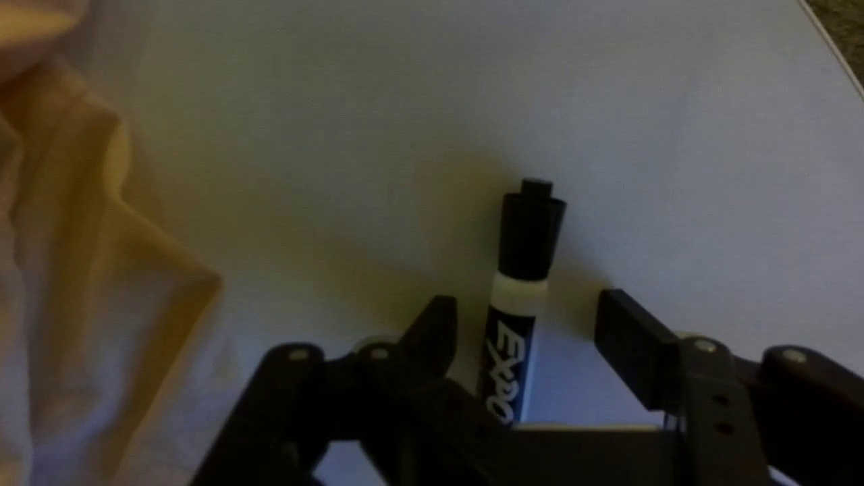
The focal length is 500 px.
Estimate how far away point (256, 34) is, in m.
0.131
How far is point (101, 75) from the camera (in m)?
0.130
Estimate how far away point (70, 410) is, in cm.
14.7
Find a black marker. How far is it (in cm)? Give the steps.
Pixel: (530, 236)
Endpoints: (491, 295), (543, 306)
Size in pixels = √((543 − 491)² + (306 − 295)²) = 53 px
Real size ≈ 1.6 cm
Depth = focal length × real size ÷ size in pixels = 500 × 1.6 ÷ 53 = 15.1 cm
